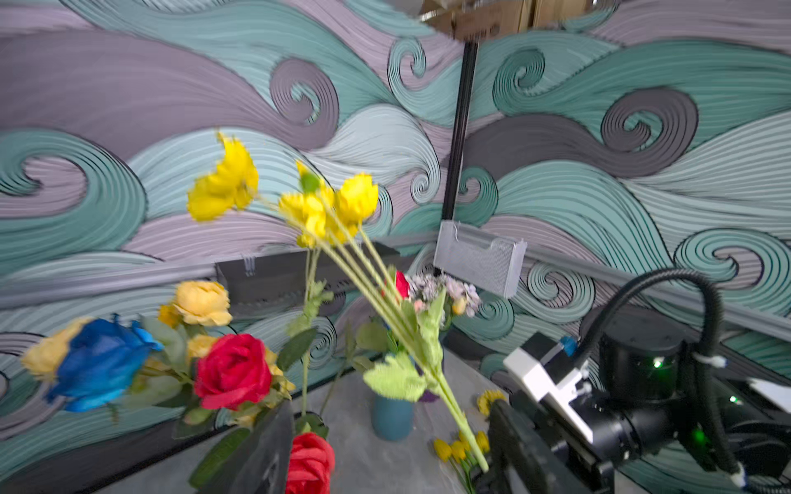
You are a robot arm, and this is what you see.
Please estimate how far the big yellow rose at pixel 201,302 lies ahead of the gripper tips along its pointing axis. Answer in a sentence. The axial distance from the jaws to the big yellow rose at pixel 201,302 is 19.1 centimeters.
Does the end effector need a leftward or rightward shift to align with the big yellow rose at pixel 201,302? Answer in a sentence. To line up with the big yellow rose at pixel 201,302, the gripper must shift left.
